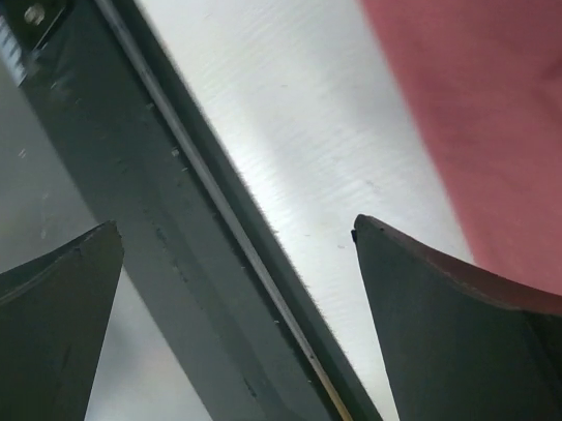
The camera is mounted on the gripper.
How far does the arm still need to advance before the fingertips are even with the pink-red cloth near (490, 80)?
7.3 centimetres
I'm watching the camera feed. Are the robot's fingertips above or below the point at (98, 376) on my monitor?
Above
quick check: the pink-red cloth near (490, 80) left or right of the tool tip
Right
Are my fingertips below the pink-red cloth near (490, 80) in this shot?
Yes
